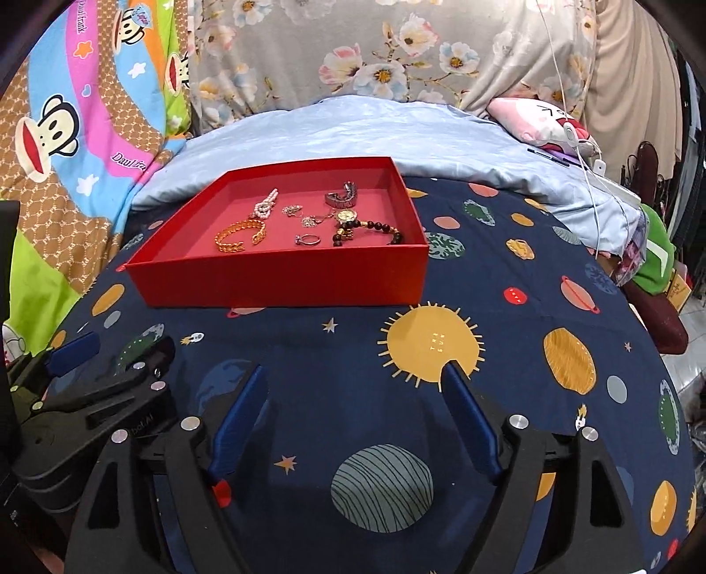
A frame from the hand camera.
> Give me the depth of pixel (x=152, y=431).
3.2 inches or so.
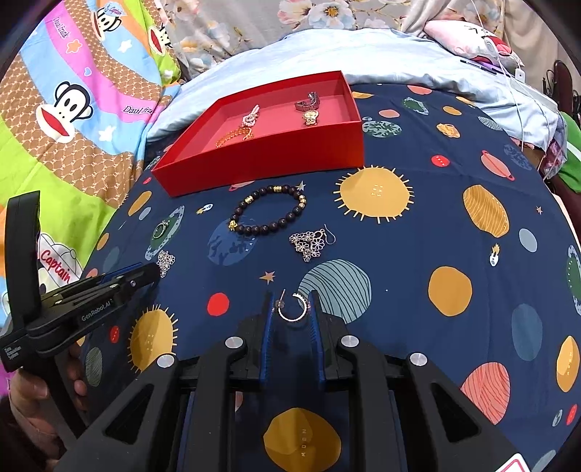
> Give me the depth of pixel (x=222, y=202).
9.0 inches or so.
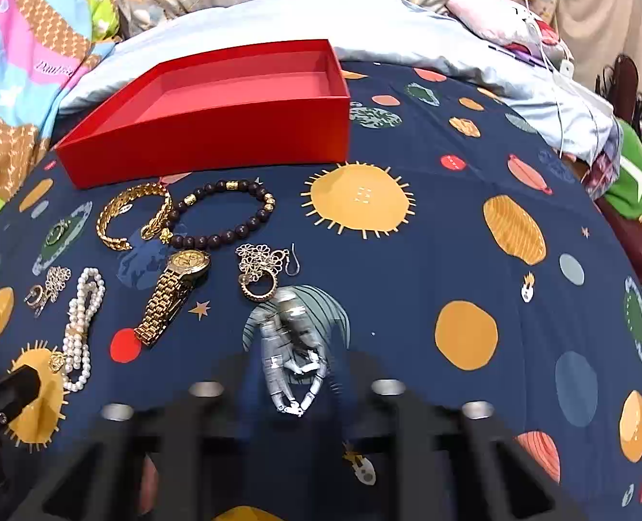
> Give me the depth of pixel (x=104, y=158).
7.0 inches or so.
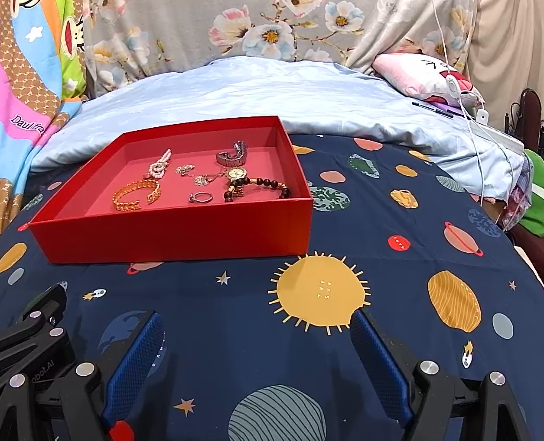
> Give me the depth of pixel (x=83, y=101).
30.8 inches or so.
